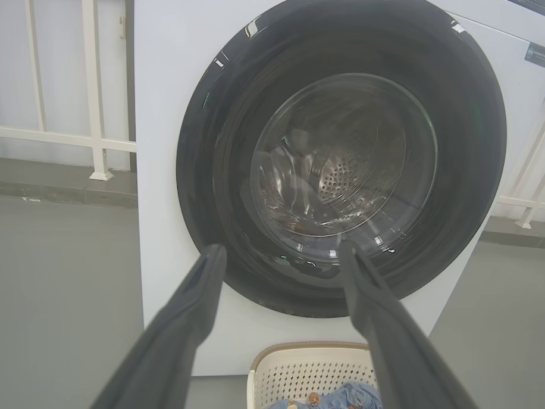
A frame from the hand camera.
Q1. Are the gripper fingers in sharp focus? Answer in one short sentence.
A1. No, the gripper fingers look blurry.

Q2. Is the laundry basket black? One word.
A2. No

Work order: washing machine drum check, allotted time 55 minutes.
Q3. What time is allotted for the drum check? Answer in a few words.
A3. 55 minutes

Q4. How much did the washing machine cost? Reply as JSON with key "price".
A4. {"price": "can't tell from the photo"}

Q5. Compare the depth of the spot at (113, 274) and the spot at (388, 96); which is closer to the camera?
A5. the spot at (388, 96)

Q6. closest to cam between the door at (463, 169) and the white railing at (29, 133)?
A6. the door

